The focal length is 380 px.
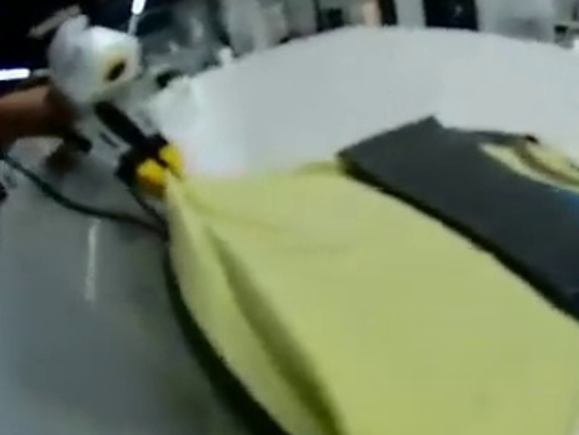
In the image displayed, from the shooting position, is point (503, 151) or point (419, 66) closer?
point (503, 151)

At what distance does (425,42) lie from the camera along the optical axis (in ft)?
3.358

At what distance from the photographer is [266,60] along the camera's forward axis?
1423 millimetres

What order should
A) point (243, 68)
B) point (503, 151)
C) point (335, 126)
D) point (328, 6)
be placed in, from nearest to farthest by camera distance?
1. point (503, 151)
2. point (335, 126)
3. point (243, 68)
4. point (328, 6)

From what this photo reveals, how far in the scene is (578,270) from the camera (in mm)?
202

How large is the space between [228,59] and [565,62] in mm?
1417

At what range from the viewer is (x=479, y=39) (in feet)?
3.214

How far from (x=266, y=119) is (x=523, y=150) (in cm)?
44.6

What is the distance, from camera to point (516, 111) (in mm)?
451

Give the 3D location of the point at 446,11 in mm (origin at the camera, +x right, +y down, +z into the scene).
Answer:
(993, -1542, 2309)

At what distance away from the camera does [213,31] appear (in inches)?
204.14

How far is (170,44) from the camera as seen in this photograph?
5076 mm

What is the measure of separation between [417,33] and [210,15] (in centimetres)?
480.0

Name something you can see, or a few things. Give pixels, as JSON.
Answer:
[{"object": "yellow garment", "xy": [392, 332]}]

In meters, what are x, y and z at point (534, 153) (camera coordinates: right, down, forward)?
(0.245, -0.079, 0.337)

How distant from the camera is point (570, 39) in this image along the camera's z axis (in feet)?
6.830

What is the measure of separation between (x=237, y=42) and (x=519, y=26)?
408.5 cm

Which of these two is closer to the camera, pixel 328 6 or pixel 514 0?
pixel 514 0
